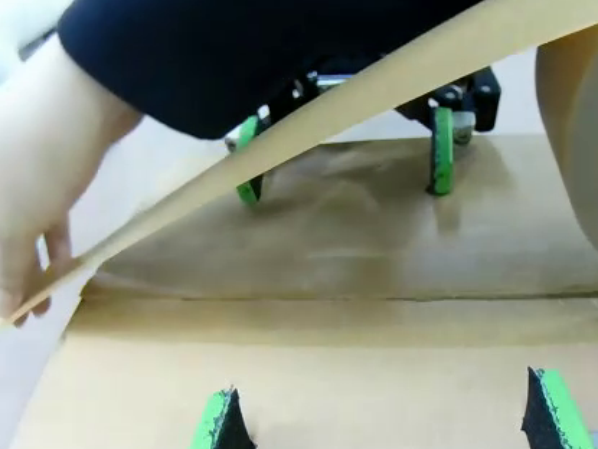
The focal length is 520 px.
The offset in depth of the surface at (136, 163) relative to the surface at (237, 428) is 42.8 centimetres.
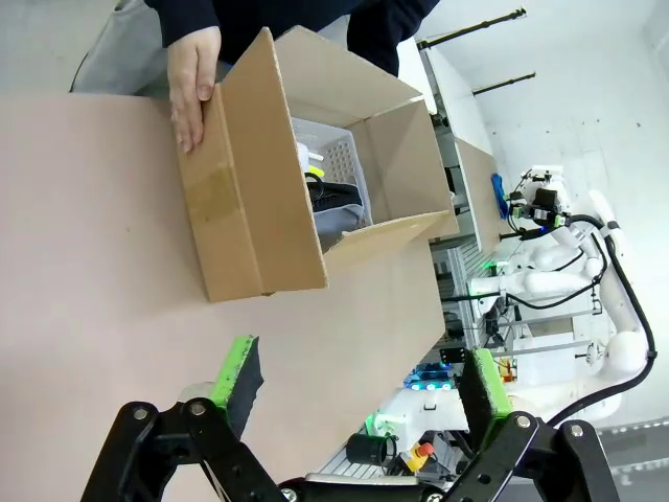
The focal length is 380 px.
The offset in depth of the surface at (596, 130) relative to the surface at (50, 63) is 149.9 centimetres.
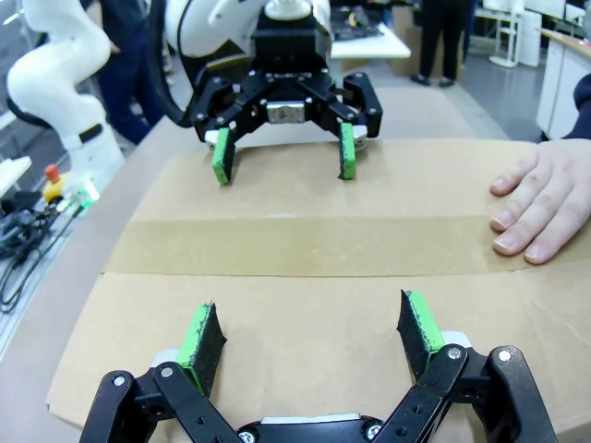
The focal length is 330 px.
The offset in depth of the surface at (154, 187) relative to the box at pixel (306, 277) is 8.0 centimetres.
